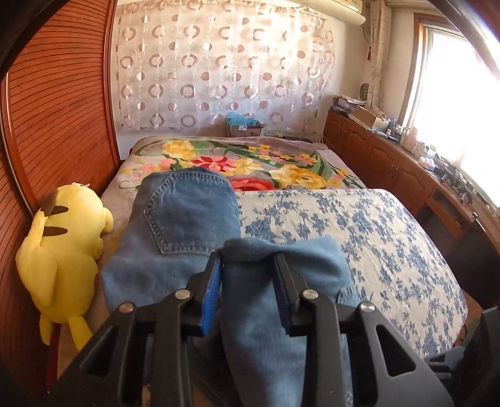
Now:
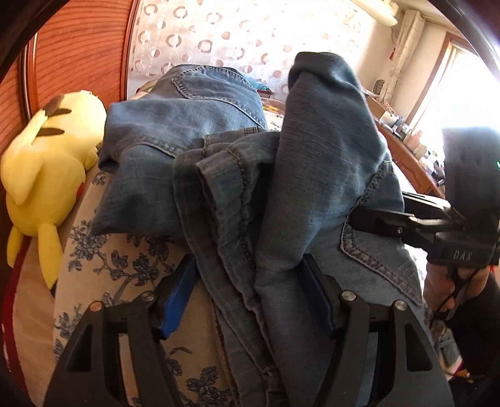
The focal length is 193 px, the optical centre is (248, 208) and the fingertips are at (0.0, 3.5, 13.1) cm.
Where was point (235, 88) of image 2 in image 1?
[204, 207]
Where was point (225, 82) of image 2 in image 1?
[194, 199]
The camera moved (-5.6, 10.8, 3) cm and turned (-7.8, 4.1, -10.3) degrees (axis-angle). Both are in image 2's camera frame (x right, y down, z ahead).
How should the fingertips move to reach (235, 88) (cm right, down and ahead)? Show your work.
Match in image 1: (204, 207)
Lens distortion: too large to triangulate
Depth by eye ≈ 19.6 cm
Right of the camera ≈ -1.5 cm
Down from the camera ≈ -14.1 cm
Offset = (right, down, depth) − fingertips = (-1.5, -14.1, 19.6) − (0.0, 3.5, 13.1) = (-1.5, -17.6, 6.5) cm
Would closing now pinch that exact spot? no
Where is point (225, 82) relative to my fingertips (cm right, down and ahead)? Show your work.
Match in image 1: (194, 199)
Lens distortion: too large to triangulate
Depth by eye ≈ 19.8 cm
Right of the camera ≈ -2.9 cm
Down from the camera ≈ -15.3 cm
Offset = (right, down, depth) − fingertips = (-2.9, -15.3, 19.8) − (0.0, 3.5, 13.1) = (-2.9, -18.8, 6.7) cm
Would closing now pinch that exact spot? no
